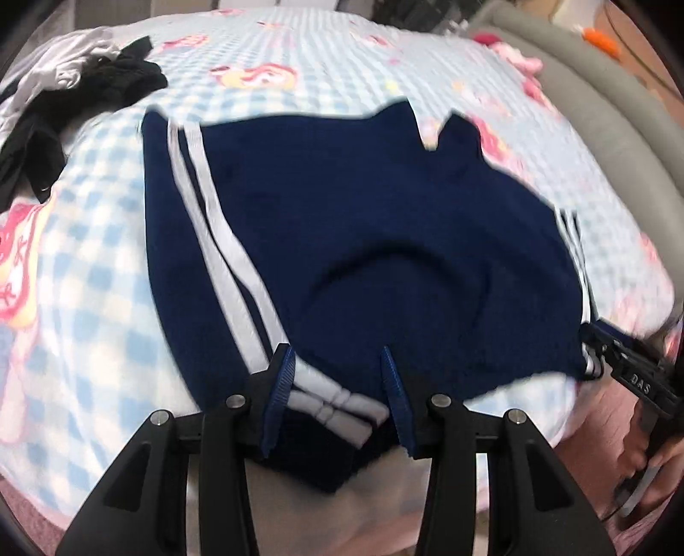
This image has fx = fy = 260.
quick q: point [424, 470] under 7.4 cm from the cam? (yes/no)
no
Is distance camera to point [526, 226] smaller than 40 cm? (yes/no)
yes
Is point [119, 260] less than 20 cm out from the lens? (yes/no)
yes
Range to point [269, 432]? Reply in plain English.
Estimated at 6.9 cm.
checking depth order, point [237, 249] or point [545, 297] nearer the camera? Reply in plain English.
The closer one is point [237, 249].
